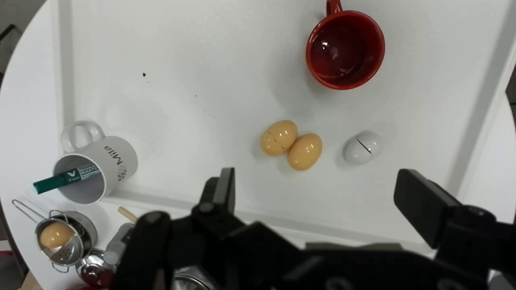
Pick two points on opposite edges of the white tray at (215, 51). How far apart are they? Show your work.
Actual size ≈ 66.3 cm
Edge pixels: (59, 125), (489, 125)
Size in pixels = 489 - 59 = 430 px
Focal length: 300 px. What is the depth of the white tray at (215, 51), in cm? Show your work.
Distance from the camera = focal length · actual size / size in pixels = 300 · 66.3 / 430 = 46.3 cm
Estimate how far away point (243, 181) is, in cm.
50.4
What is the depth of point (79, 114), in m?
0.514
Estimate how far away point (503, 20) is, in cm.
38.9
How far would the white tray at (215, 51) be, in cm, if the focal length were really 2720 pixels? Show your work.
Distance from the camera = focal length · actual size / size in pixels = 2720 · 66.3 / 430 = 419.4 cm
